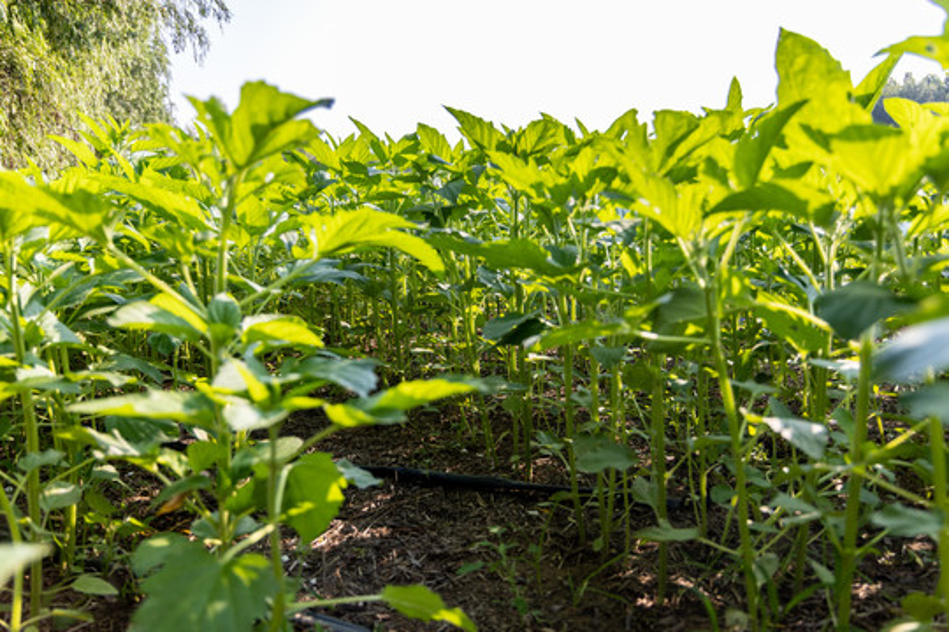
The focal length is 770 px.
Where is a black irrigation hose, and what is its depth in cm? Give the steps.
Location: (482, 483)
Endpoints: (355, 466), (689, 504)
Apparent size = sqrt((689 - 355)^2 + (504 - 466)^2) = 336 px
Physical size: about 53.6 cm
Distance from the camera = focal length * physical size / apparent size = 770 * 53.6 / 336 = 122.8 cm
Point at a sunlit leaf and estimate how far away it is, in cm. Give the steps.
Location: (313, 494)
Endpoints: (306, 543), (320, 453)
Apparent size = sqrt((320 - 306)^2 + (543 - 453)^2) = 91 px
Physical size: about 8.3 cm
Distance from the camera = focal length * physical size / apparent size = 770 * 8.3 / 91 = 70.2 cm
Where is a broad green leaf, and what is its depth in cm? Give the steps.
Location: (508, 255)
Endpoints: (429, 239), (580, 269)
Apparent size = sqrt((580 - 429)^2 + (269 - 239)^2) = 154 px
Physical size: about 15.9 cm
Distance from the camera = focal length * physical size / apparent size = 770 * 15.9 / 154 = 79.5 cm
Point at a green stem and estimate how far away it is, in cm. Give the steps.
Location: (30, 439)
Endpoints: (9, 243), (37, 611)
Apparent size = sqrt((37 - 9)^2 + (611 - 243)^2) = 369 px
Physical size: about 37.2 cm
Distance from the camera = focal length * physical size / apparent size = 770 * 37.2 / 369 = 77.6 cm
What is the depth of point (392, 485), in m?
1.268
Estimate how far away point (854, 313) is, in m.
0.553
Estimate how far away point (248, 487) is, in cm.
68.2
